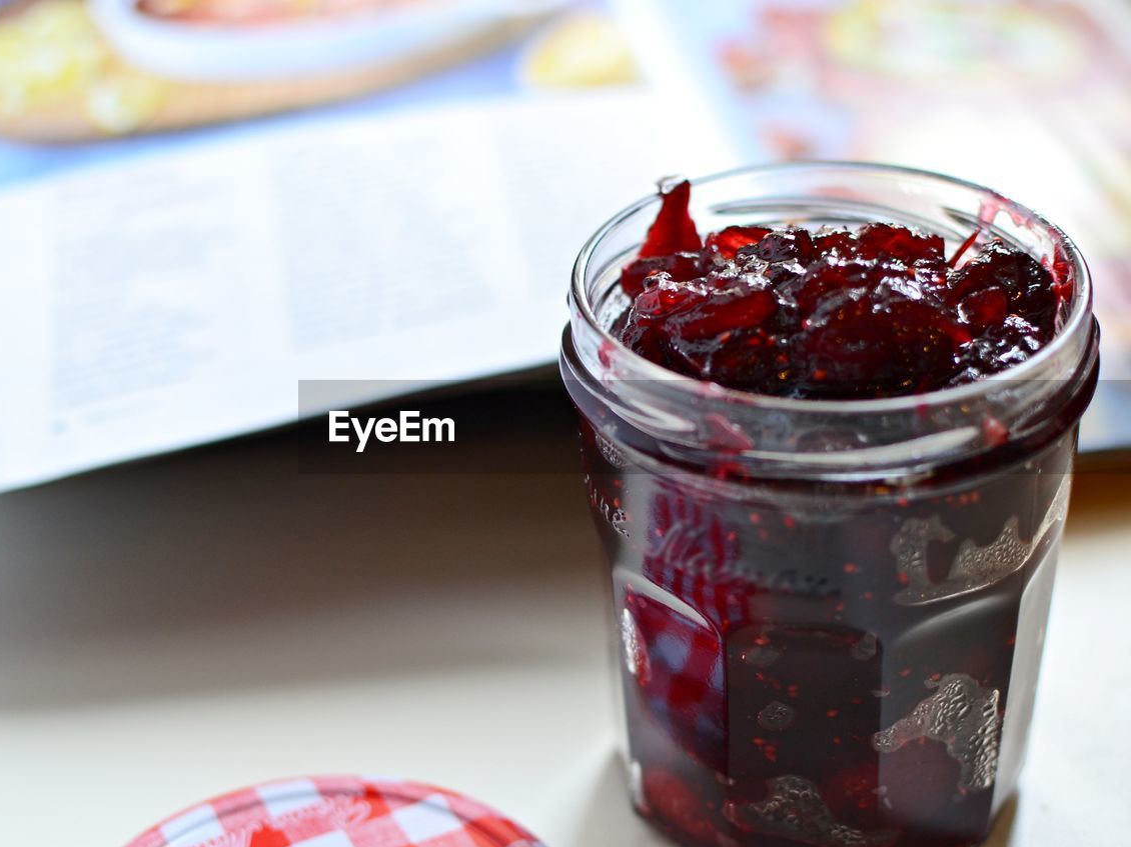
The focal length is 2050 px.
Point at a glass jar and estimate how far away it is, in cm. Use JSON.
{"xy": [828, 547], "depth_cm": 28.7}
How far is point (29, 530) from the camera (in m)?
0.410
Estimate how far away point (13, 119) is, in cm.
48.1
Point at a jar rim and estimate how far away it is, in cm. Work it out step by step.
Location: (847, 406)
Edges: (571, 299), (1089, 299)
Span in pixels = 1089 - 571 = 518 px
Real span ~ 7.3 cm
Distance from the camera = focal length * real span / span in pixels = 2050 * 7.3 / 518 = 28.9 cm
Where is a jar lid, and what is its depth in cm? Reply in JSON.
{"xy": [339, 819], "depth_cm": 33.4}
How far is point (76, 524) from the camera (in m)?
0.410
